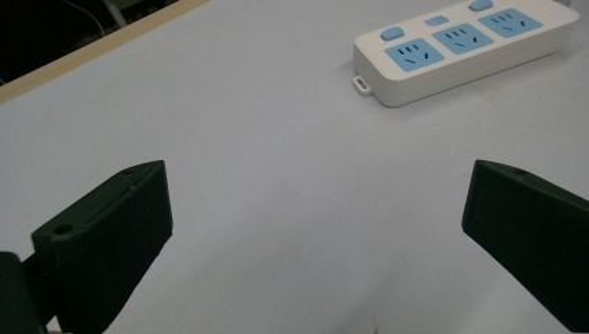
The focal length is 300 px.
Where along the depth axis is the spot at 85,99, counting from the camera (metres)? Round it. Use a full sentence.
The spot at 85,99 is at a depth of 0.32 m.
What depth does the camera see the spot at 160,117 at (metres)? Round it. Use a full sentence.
The spot at 160,117 has a depth from the camera of 0.28 m.
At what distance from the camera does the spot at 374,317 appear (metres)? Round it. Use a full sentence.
Measured from the camera, the spot at 374,317 is 0.15 m away.
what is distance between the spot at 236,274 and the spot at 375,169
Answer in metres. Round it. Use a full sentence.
The segment joining the spot at 236,274 and the spot at 375,169 has a length of 0.11 m.
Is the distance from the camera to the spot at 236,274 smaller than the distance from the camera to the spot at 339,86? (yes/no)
yes
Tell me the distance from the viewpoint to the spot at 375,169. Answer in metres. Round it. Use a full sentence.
By my estimate, the spot at 375,169 is 0.21 m from the camera.
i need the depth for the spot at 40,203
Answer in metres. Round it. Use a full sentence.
The spot at 40,203 sits 0.24 m from the camera.
